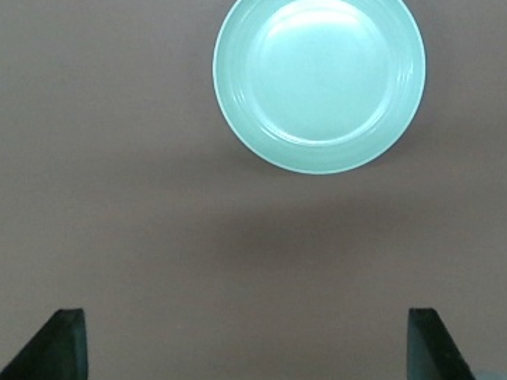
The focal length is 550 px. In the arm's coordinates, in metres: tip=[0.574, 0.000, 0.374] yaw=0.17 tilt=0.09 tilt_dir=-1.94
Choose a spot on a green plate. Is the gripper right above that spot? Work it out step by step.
Green plate: pixel (317, 55)
Where the gripper would land: (290, 115)
Gap right in the image ~ 0.026 m
Gap up in the image ~ 0.056 m
Image right, in the arm's axes = (cos(yaw), sin(yaw)) = (cos(0.17), sin(0.17)) = (0.986, 0.169)
Image up, in the arm's axes = (-sin(yaw), cos(yaw)) = (-0.169, 0.986)
Move = gap right * image right + gap up * image up = 0.026 * (0.986, 0.169) + 0.056 * (-0.169, 0.986) = (0.016, 0.060) m
Target = tip + move = (0.574, 0.000) + (0.016, 0.060) = (0.590, 0.060) m
Length of the move = sqrt(0.016**2 + 0.060**2) = 0.062 m
Lined up (within 0.02 m)? 0.062 >= 0.02, so no
